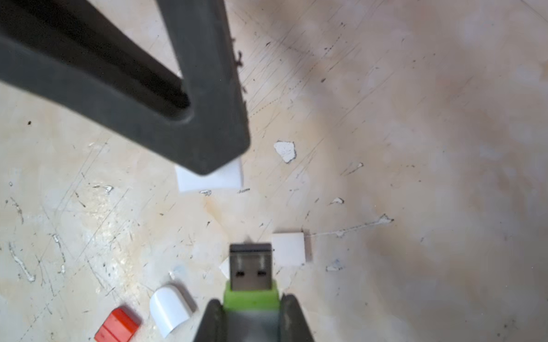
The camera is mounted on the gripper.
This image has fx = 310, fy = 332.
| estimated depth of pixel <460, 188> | 18.6 cm. |
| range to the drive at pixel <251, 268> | 9.3 cm. |
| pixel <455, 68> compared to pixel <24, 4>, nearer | Pixel <24, 4>. |
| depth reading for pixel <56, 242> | 17.7 cm. |
